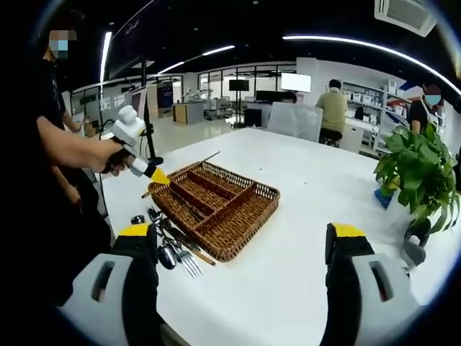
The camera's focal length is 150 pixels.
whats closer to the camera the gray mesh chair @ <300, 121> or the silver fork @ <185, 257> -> The silver fork
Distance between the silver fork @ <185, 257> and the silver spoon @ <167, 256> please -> Approx. 0.043 m
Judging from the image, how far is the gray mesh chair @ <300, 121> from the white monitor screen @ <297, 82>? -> Approx. 2.133 m
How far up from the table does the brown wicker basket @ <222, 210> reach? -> Approx. 0.049 m
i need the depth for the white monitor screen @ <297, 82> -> Approx. 2.650 m
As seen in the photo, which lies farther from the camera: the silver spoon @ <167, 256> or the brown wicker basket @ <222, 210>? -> The brown wicker basket
